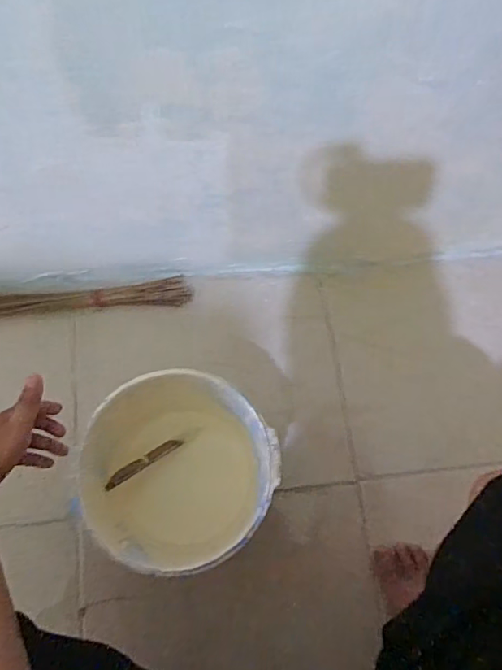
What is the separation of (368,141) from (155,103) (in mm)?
230

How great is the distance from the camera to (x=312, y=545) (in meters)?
0.736

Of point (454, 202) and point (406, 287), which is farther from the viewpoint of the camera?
point (406, 287)

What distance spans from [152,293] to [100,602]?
440 millimetres

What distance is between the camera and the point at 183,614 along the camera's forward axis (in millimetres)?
723

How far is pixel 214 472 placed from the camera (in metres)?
0.716

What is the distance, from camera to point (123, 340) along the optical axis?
769mm

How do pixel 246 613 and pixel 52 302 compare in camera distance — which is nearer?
pixel 246 613

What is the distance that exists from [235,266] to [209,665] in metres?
0.572

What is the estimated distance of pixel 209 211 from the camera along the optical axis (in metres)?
0.651

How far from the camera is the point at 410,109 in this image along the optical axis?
1.723 feet

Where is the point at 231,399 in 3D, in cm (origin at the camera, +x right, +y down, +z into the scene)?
(-2.1, 7.2, 57.4)

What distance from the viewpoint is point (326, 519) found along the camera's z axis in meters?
0.735

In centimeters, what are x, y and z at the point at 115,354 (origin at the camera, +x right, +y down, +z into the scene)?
(-20.2, 2.9, 76.6)

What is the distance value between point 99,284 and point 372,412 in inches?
18.52

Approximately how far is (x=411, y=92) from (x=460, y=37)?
67mm

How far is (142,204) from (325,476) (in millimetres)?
454

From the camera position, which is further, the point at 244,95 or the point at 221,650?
the point at 221,650

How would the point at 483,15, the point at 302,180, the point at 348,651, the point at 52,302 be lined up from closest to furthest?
the point at 483,15 < the point at 302,180 < the point at 348,651 < the point at 52,302

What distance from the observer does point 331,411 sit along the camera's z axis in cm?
76.5

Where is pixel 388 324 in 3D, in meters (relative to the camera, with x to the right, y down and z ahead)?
(0.216, -0.016, 0.804)

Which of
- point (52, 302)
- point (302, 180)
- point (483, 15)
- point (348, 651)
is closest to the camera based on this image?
point (483, 15)

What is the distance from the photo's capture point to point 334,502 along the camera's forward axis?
2.408 ft
